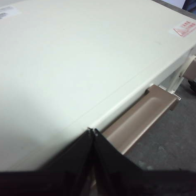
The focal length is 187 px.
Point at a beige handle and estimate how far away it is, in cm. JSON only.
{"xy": [139, 117], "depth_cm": 16.3}
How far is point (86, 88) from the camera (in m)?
0.160
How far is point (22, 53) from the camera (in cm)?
18.5
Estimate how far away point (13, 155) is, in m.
0.118
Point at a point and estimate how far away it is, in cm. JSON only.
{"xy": [92, 132], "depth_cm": 12.2}
